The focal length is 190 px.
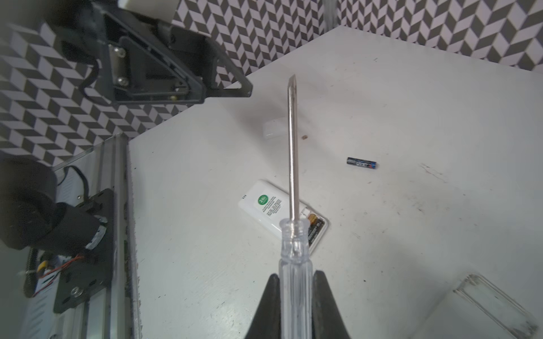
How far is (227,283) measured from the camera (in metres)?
0.230

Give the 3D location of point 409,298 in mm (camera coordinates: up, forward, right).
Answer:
(-109, 186, 115)

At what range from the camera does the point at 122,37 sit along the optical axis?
154 mm

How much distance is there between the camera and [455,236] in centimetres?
20.9

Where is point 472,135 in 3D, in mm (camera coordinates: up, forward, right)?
(62, 278, 266)

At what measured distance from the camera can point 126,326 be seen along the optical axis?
229 mm

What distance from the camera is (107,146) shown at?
0.481 metres

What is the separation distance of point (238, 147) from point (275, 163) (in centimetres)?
9.6

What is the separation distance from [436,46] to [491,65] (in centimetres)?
12.0

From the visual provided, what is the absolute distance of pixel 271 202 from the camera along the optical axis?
0.906ft

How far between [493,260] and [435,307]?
0.078m

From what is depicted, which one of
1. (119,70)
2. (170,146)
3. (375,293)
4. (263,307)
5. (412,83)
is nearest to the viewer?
(263,307)

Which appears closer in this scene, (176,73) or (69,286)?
(176,73)

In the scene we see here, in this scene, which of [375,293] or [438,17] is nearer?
[375,293]

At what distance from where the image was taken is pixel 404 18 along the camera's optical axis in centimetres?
45.6

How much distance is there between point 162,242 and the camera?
28.4 cm

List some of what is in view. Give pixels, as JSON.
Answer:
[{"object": "screwdriver", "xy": [292, 147]}]

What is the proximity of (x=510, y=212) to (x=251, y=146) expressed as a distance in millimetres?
367
